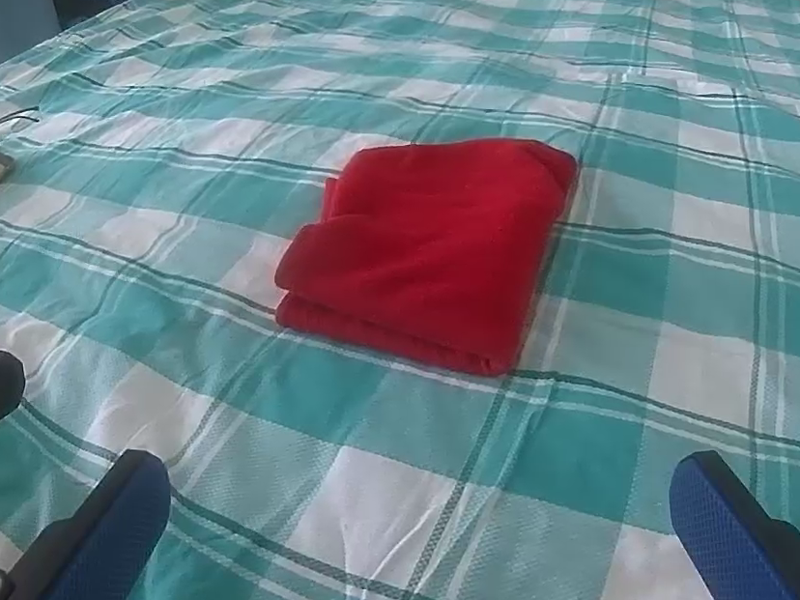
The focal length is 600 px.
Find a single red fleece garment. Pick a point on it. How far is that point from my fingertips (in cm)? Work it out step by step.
Where the fingertips would meet: at (422, 448), depth: about 12.9 cm
Single red fleece garment: at (439, 249), depth: about 43.3 cm
Forward = object depth - fingertip depth = 43.3 - 12.9 = 30.4 cm
Right of the fingertips: about 1.5 cm
Down from the fingertips: about -6.2 cm
Distance = sqrt(forward^2 + right^2 + down^2) = sqrt(30.4^2 + 1.5^2 + (-6.2)^2) = 31.1 cm
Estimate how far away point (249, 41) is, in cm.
92.8
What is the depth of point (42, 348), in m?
0.425
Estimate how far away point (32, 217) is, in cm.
57.5
